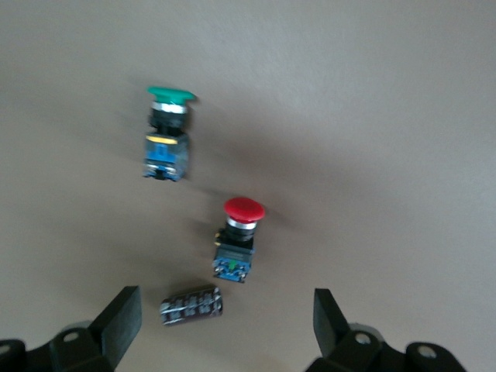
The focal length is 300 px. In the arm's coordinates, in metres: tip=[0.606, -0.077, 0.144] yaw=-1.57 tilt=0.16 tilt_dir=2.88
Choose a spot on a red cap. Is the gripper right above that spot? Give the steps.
Red cap: pixel (243, 209)
Where the gripper would land: (241, 219)
Offset right in the picture ≈ 0.002 m
Offset up in the picture ≈ 0.007 m
Picture right, in the arm's axes = (cos(yaw), sin(yaw)) = (cos(-1.57), sin(-1.57)) = (0.001, -1.000)
Picture up, in the arm's axes = (-sin(yaw), cos(yaw)) = (1.000, 0.001)
Move = offset right × picture right + offset up × picture up = 0.002 × (0.001, -1.000) + 0.007 × (1.000, 0.001) = (0.007, -0.002) m
New position = tip + move = (0.606, -0.077) + (0.007, -0.002) = (0.613, -0.079) m
Length of the move = √(0.007² + (-0.002)²) = 0.007 m
Lined up (within 0.02 m)? 0.007 < 0.02, so yes
